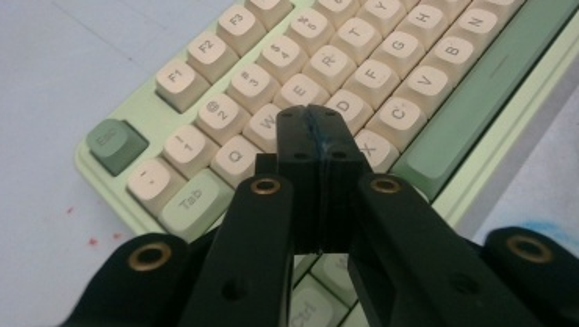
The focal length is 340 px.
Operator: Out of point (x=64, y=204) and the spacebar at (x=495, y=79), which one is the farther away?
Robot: point (x=64, y=204)
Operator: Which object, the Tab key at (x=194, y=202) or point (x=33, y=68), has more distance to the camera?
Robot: point (x=33, y=68)
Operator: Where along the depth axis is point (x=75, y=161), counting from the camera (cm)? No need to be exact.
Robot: 15 centimetres
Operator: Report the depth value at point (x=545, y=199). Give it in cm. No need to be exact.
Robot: 14 centimetres
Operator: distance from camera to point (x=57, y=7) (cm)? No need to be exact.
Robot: 25 centimetres
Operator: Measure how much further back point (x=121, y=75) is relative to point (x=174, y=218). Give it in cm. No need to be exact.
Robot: 8 centimetres
